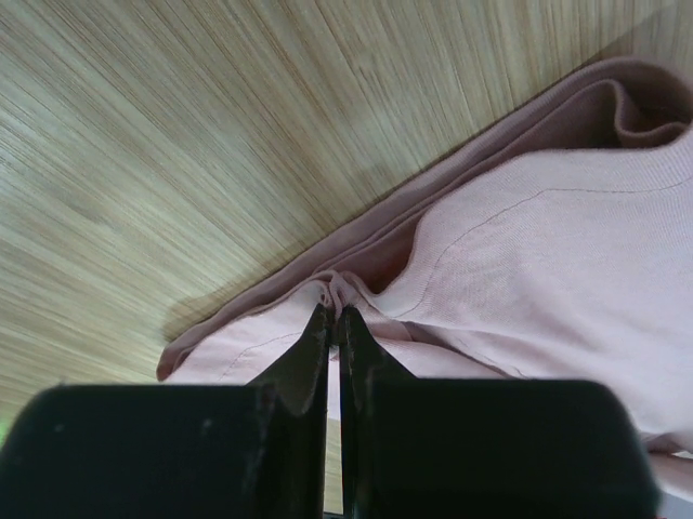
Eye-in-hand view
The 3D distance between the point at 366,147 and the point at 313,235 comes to 0.038 m.
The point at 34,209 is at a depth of 0.120 m.
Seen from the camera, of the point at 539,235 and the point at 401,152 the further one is the point at 539,235.
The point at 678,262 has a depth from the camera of 0.172 m.
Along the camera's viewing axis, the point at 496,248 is 0.150 m out.
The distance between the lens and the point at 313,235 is 0.143 m.
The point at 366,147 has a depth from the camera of 0.117 m.
